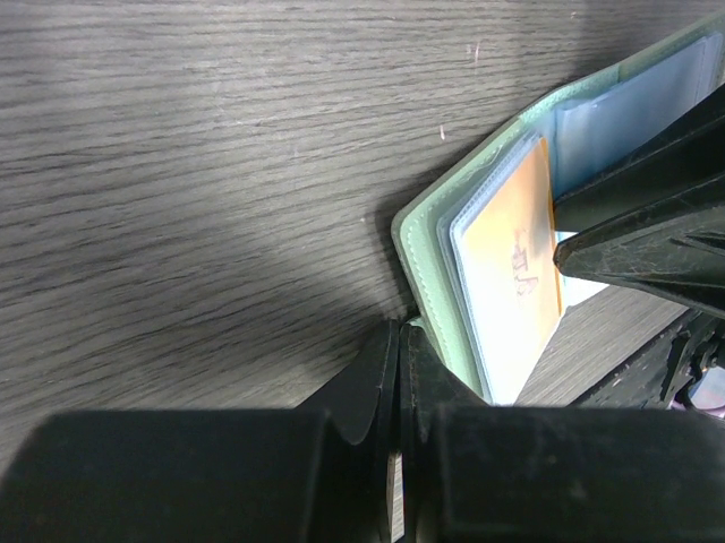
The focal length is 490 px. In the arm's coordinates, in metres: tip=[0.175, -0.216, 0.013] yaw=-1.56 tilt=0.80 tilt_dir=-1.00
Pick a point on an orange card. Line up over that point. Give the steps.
Orange card: pixel (509, 266)
Where the gripper would land: (387, 328)
Error right in the image ≈ 0.044 m
Error up in the image ≈ 0.012 m
Image right, in the arm's axes = (cos(yaw), sin(yaw)) = (cos(-1.56), sin(-1.56)) = (0.011, -1.000)
Image up, in the arm's axes = (-sin(yaw), cos(yaw)) = (1.000, 0.011)
Move = error right × image right + error up × image up = 0.044 × (0.011, -1.000) + 0.012 × (1.000, 0.011) = (0.012, -0.044) m
Target = tip + move = (0.175, -0.216) + (0.012, -0.044) = (0.187, -0.260) m
Length of the move = √(0.012² + (-0.044)²) = 0.046 m
Already lined up (within 0.02 m)? 0.046 ≥ 0.02, so no
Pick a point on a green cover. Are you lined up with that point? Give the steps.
Green cover: pixel (421, 255)
Where the gripper would land: (387, 328)
Error right in the image ≈ 0.008 m
Error up in the image ≈ 0.025 m
Image right, in the arm's axes = (cos(yaw), sin(yaw)) = (cos(-1.56), sin(-1.56)) = (0.011, -1.000)
Image up, in the arm's axes = (-sin(yaw), cos(yaw)) = (1.000, 0.011)
Move = error right × image right + error up × image up = 0.008 × (0.011, -1.000) + 0.025 × (1.000, 0.011) = (0.025, -0.008) m
Target = tip + move = (0.175, -0.216) + (0.025, -0.008) = (0.200, -0.224) m
Length of the move = √(0.025² + (-0.008)²) = 0.026 m
Lined up (within 0.02 m)? 0.026 ≥ 0.02, so no
